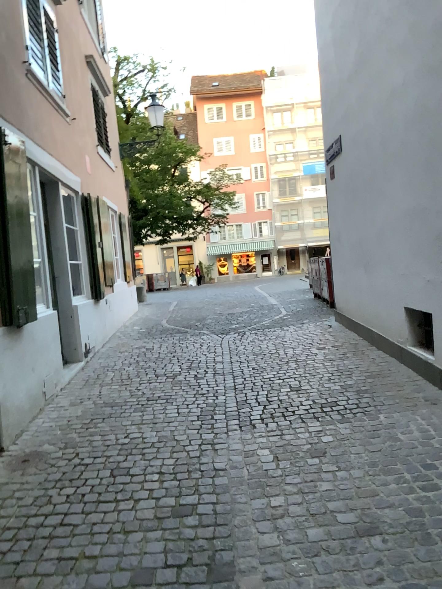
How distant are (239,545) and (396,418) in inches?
66.1

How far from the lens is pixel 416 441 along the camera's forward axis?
3.03 metres

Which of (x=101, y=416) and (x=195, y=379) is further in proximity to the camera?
(x=195, y=379)

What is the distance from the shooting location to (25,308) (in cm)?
393

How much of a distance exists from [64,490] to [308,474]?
1.40 m

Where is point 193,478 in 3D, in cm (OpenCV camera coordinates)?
(-15, 111, 286)

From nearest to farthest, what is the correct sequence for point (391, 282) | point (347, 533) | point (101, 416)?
1. point (347, 533)
2. point (101, 416)
3. point (391, 282)

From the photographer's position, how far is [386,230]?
4719 mm

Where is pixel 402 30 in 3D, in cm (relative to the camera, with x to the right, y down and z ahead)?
(149, -211, 403)

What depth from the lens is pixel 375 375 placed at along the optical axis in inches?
176

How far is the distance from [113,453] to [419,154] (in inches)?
131

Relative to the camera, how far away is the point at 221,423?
3688mm

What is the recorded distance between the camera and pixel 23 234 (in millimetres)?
3930

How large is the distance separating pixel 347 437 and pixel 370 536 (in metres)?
1.07

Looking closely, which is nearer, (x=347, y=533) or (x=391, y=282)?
(x=347, y=533)

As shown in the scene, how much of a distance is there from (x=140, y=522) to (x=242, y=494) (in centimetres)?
55

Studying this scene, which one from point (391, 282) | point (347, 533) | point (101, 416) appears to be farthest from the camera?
point (391, 282)

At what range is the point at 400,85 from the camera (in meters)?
4.16

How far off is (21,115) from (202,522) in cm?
400

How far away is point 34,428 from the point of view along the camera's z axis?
12.6 ft

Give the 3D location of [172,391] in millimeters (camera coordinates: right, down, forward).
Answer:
(-444, 968, 4621)

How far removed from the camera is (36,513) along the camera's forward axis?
102 inches
